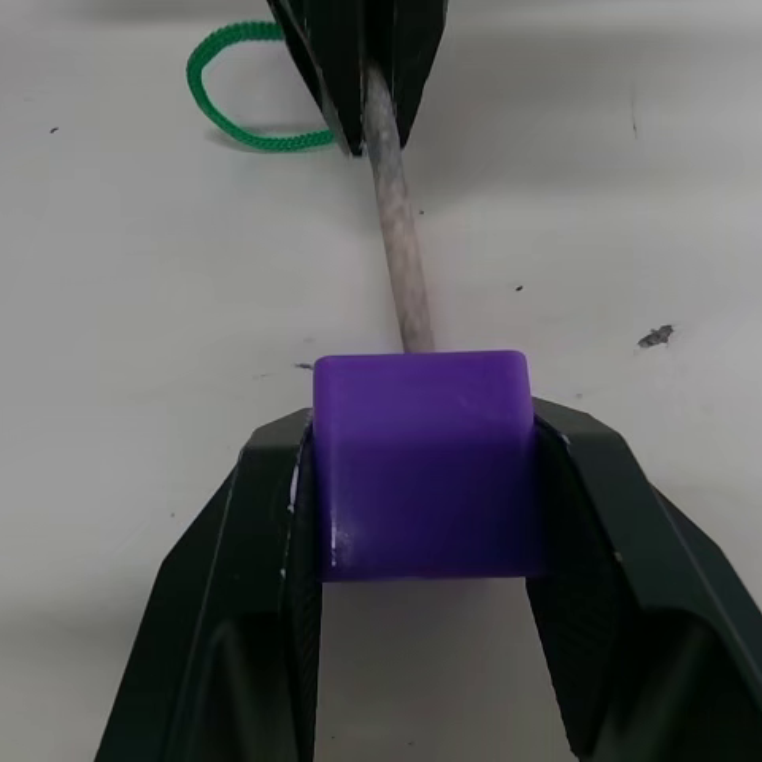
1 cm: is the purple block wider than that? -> yes
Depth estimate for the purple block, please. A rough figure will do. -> 8 cm
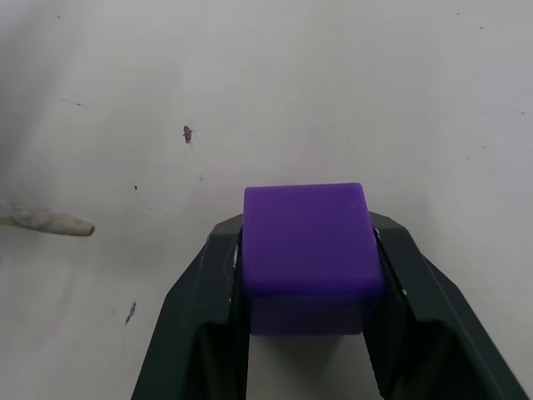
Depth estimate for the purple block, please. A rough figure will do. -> 7 cm
